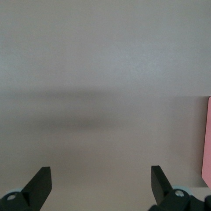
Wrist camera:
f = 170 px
Question: Are the camera and point <36, 179> separated by more than 10 inches?
Answer: No

Question: Are the camera and point <183, 196> separated by more than 5.4 inches?
Answer: No

Question: Are the camera and point <115, 17> separated by more than 43 inches?
Answer: No

Question: Are the camera and point <116, 95> separated by more than 30 inches?
Answer: No

